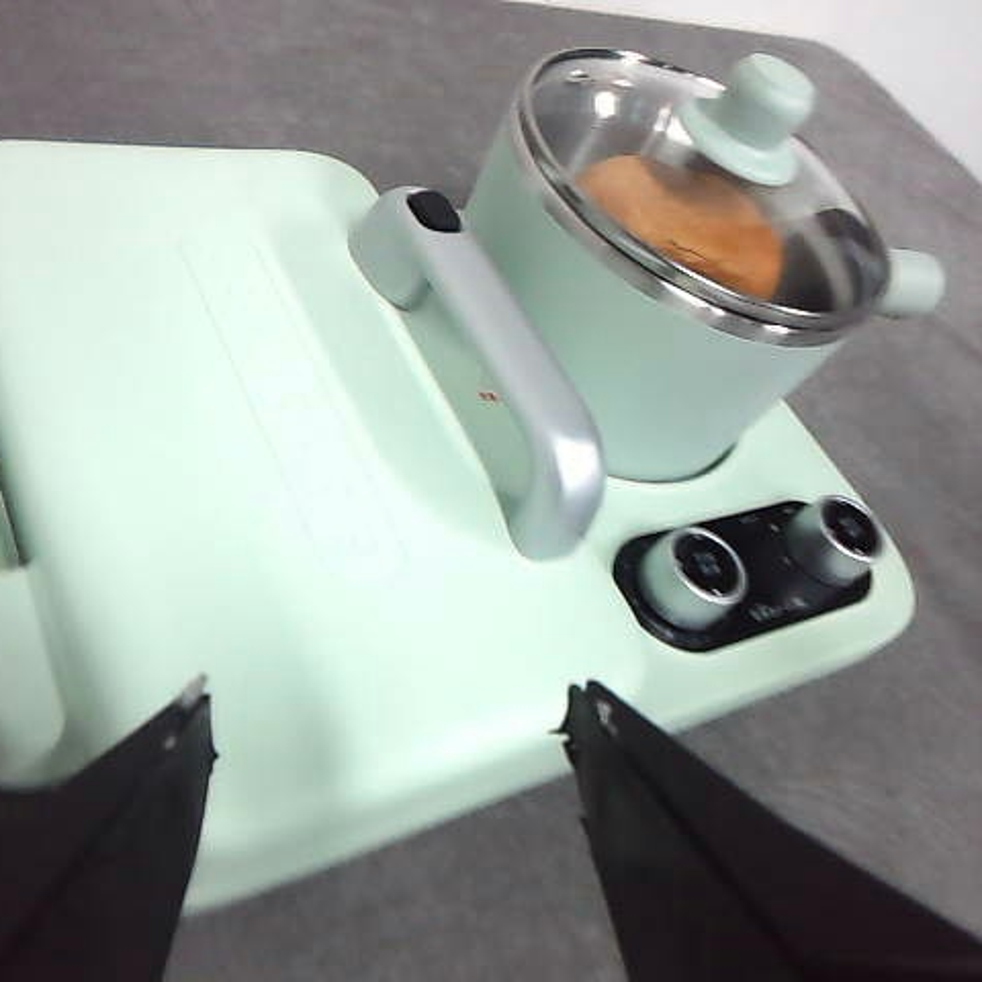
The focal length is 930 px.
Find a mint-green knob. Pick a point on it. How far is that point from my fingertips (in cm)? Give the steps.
Where the fingertips would meet: pixel (401, 715), depth ≈ 12.3 cm
Mint-green knob: pixel (743, 127), depth ≈ 32.6 cm
Forward = object depth - fingertip depth = 32.6 - 12.3 = 20.3 cm
Right of the fingertips ≈ 12.1 cm
Down from the fingertips ≈ -15.7 cm
Total distance = √(forward² + right² + down²) = √(20.3² + 12.1² + (-15.7)²) = 28.4 cm
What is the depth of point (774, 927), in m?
0.070
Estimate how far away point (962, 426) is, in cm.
59.9
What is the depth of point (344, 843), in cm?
23.3
